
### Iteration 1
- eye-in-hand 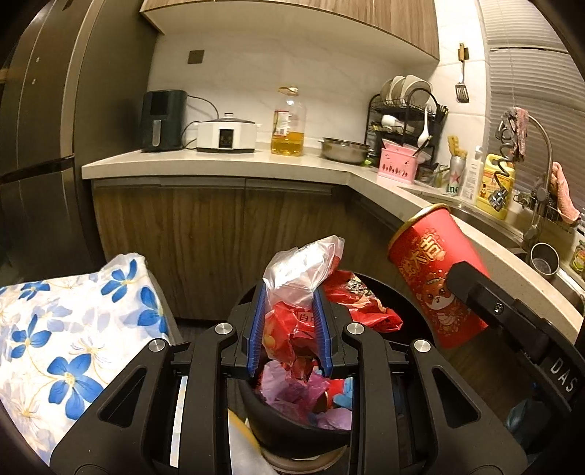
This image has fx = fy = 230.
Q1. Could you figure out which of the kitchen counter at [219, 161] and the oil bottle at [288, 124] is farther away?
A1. the oil bottle

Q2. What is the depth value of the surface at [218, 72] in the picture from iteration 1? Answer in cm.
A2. 93.9 cm

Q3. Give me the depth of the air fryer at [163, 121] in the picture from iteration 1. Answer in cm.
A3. 79.1 cm


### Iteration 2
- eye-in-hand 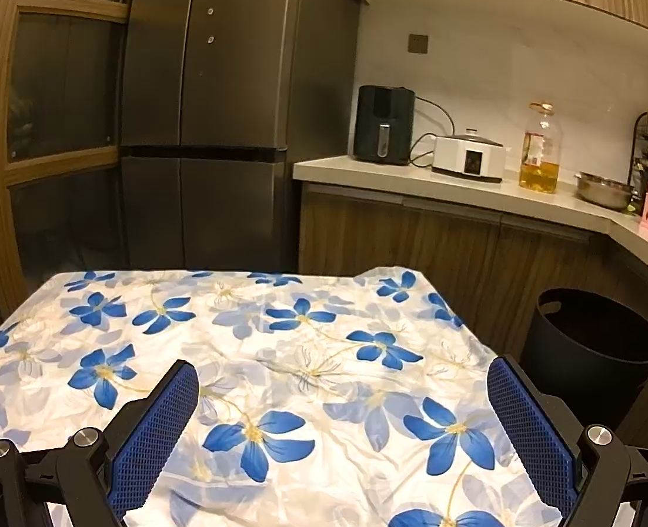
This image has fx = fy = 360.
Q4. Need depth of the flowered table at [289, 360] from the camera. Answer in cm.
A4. 42.2 cm

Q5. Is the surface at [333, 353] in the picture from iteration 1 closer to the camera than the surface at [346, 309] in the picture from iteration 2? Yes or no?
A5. yes

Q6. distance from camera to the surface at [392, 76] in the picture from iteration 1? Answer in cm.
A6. 106.7 cm

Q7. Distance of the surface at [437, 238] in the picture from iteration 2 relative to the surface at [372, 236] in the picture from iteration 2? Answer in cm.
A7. 20.0 cm

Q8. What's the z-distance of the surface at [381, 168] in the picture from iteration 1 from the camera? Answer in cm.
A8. 79.5 cm

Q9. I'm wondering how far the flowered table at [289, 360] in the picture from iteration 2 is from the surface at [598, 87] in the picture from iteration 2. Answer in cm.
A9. 164.6 cm

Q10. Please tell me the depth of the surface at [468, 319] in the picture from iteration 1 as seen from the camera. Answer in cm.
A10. 8.8 cm

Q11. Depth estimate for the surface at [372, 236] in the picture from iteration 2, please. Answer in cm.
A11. 109.1 cm

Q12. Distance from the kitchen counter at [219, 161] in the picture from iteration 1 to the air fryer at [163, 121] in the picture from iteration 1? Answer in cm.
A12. 47.7 cm

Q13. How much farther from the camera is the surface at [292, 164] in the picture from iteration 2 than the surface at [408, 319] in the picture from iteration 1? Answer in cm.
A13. 83.3 cm

